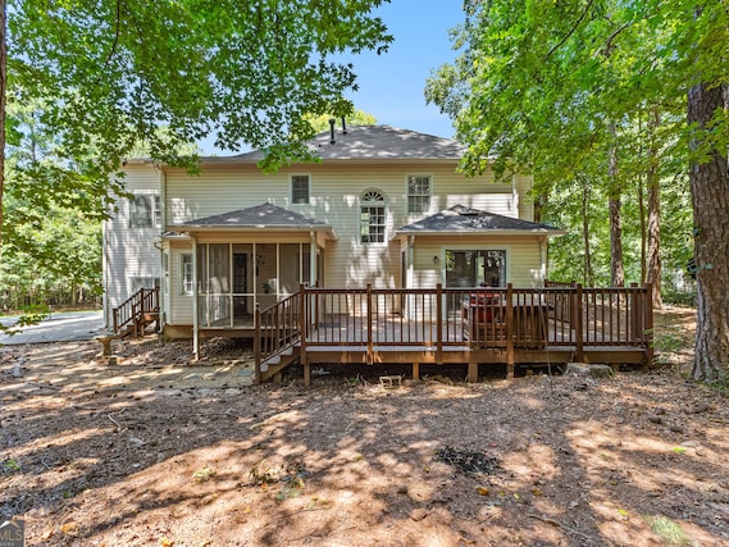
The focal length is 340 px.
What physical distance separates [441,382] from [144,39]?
7415mm

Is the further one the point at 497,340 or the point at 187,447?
the point at 497,340

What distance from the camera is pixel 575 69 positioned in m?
5.77

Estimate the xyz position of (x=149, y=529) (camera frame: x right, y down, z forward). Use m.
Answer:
(-1.57, 1.86, 2.41)

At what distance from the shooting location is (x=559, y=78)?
593cm

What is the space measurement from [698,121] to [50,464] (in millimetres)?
9059

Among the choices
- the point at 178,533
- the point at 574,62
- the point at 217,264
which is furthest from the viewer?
the point at 217,264

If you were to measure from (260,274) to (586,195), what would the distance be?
50.6 feet

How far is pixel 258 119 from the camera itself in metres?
6.50

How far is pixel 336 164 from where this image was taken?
10.9 m

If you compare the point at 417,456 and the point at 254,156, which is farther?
the point at 254,156

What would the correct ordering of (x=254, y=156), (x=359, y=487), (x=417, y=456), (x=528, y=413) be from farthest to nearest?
(x=254, y=156) > (x=528, y=413) > (x=417, y=456) > (x=359, y=487)

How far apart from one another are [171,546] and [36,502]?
1.49 meters

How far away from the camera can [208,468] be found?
10.8ft

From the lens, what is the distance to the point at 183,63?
5.53 meters

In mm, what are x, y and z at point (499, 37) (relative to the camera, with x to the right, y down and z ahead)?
(2335, -4114, 6039)

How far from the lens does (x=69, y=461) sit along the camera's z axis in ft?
11.3

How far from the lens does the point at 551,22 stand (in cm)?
550

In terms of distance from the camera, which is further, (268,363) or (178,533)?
(268,363)

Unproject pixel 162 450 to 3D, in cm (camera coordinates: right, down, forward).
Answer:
(-227, 198, 372)

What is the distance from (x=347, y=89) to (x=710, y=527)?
6.77 m

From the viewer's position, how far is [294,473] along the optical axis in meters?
3.19

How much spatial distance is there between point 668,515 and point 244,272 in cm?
893
